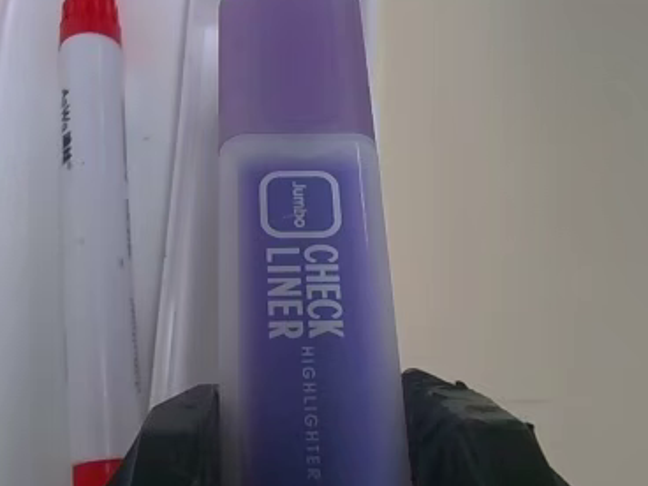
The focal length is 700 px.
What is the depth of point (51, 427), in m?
0.14
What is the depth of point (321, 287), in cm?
9.2
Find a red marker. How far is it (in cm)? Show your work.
Pixel: (103, 358)
Edge pixels: (64, 210), (128, 208)
Size in the image = sqrt((128 - 64)^2 + (210 - 208)^2) = 64 px
Actual size ≈ 1.3 cm
Depth = focal length * actual size / size in the image = 700 * 1.3 / 64 = 14.2 cm
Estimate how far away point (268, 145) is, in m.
0.10
